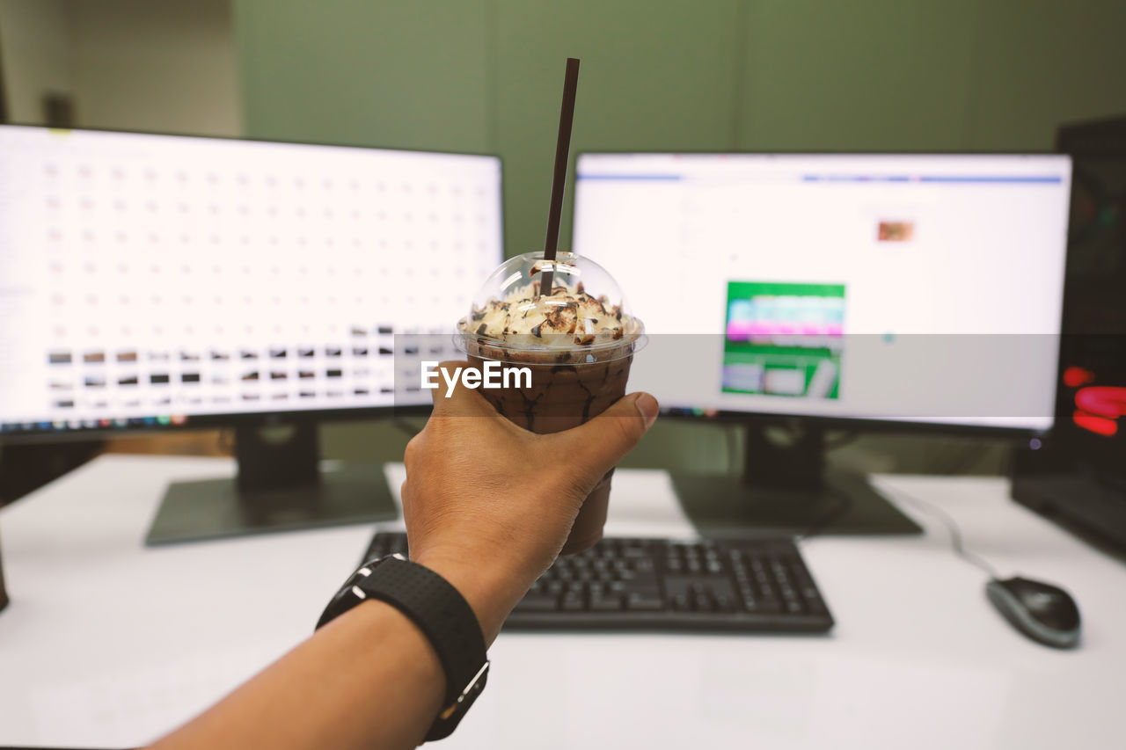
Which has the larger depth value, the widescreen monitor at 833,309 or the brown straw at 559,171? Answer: the widescreen monitor
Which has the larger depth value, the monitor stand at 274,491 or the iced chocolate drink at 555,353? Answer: the monitor stand
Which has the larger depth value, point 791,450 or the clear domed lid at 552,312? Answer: point 791,450
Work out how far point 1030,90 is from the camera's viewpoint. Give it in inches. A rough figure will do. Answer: approx. 40 inches
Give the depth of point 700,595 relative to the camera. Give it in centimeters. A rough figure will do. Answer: approx. 57 centimeters
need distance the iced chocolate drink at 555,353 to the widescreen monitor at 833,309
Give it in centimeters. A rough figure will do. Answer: approx. 41 centimeters
